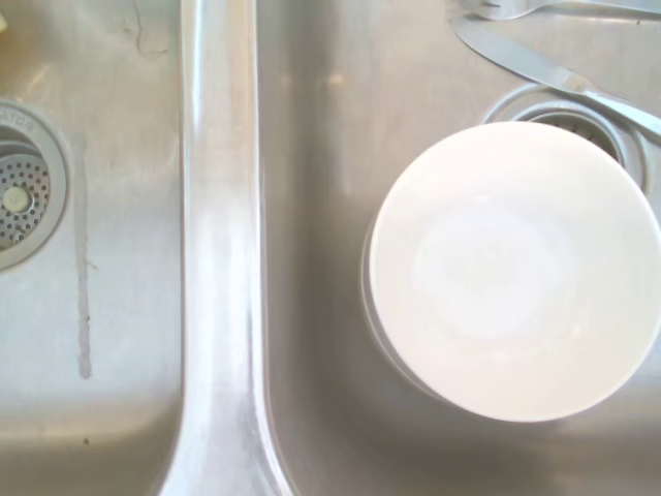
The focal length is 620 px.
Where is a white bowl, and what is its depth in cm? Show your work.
Position in the image: (514, 268)
Opposite edges: (514, 123), (514, 420)
Size in the image = 420 - 123 = 297 px
Real size ~ 16.1 cm
Distance from the camera = focal length * real size / size in the image = 620 * 16.1 / 297 = 33.6 cm
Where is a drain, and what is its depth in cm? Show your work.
Position in the image: (33, 176)
Opposite edges: (33, 115), (33, 252)
Size in the image = 252 - 115 = 137 px
Real size ~ 10.0 cm
Distance from the camera = focal length * real size / size in the image = 620 * 10.0 / 137 = 45.3 cm
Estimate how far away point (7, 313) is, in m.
0.449
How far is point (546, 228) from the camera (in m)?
0.359
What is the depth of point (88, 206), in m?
0.453
